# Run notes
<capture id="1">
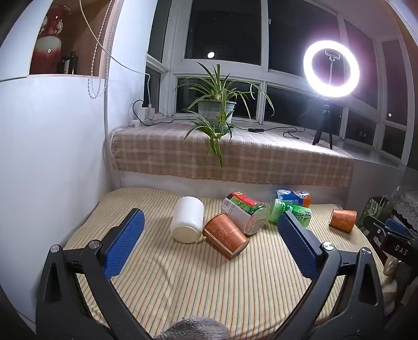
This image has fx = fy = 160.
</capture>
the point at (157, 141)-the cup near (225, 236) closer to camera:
The cup near (225, 236)
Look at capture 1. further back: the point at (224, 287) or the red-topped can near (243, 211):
The red-topped can near (243, 211)
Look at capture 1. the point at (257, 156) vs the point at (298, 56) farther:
The point at (298, 56)
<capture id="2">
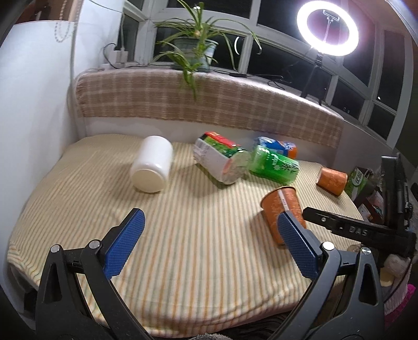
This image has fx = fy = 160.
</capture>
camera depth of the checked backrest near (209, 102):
41.3 centimeters
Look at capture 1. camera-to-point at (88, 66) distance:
31.1 centimeters
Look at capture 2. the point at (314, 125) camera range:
46.0 centimeters
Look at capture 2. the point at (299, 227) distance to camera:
8.1 centimeters
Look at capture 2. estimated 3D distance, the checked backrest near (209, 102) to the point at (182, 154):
15.8 centimeters
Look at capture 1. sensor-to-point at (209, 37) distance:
98.9 centimeters
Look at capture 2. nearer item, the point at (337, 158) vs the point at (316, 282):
The point at (316, 282)
